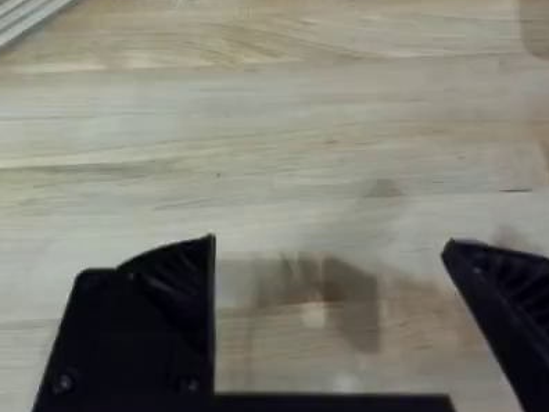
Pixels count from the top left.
- point 351,267 observed depth (millimetres): 463
- point 409,200 distance from point 232,22 (millimetres): 244
- true distance point 516,121 to point 351,267 (millimetres): 217
- point 222,294 → point 51,319 length (millimetres): 151
- farther object (point 51,319 | point 516,121): point 516,121
- distance camera to point 279,310 (millimetres): 447
